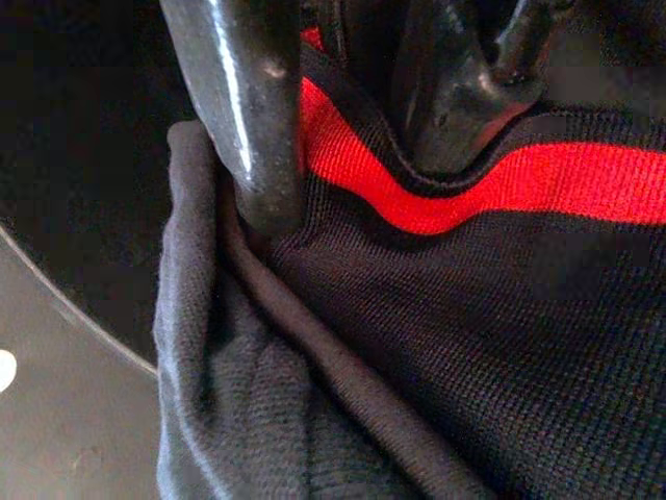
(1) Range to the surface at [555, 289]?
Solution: 7.5cm
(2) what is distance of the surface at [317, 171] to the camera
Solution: 7.9cm
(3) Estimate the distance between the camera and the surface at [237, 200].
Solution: 7.8cm
